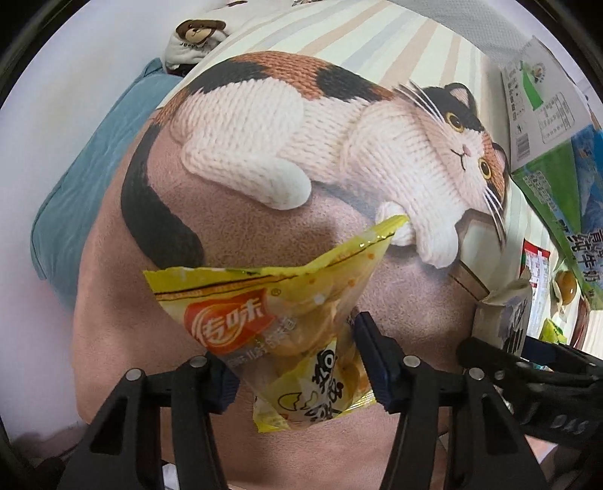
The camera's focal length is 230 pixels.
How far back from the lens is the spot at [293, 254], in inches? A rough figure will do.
5 in

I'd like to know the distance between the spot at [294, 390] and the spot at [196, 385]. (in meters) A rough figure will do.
0.04 m

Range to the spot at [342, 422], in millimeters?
140 mm

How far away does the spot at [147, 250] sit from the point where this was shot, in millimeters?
139 mm

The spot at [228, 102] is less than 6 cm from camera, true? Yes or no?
no

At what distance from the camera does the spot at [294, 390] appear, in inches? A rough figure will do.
3 in

